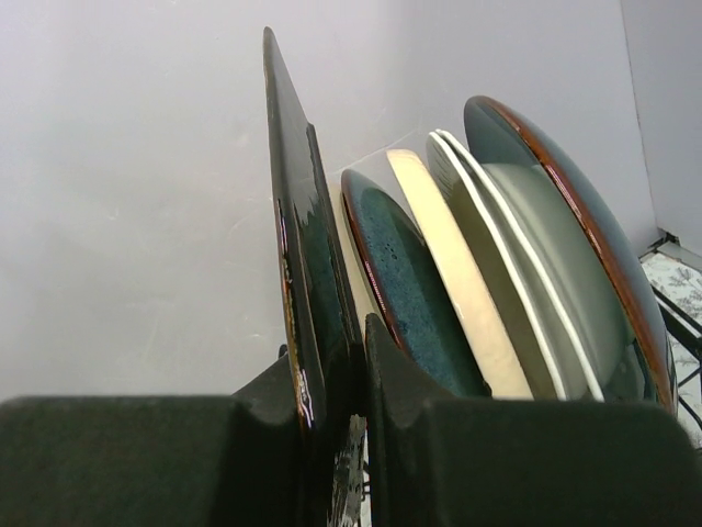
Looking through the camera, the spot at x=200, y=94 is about 41.6cm away.
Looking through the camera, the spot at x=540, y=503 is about 3.0cm away.
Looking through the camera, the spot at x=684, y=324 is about 49.5cm away.
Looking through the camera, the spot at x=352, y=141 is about 46.6cm away.
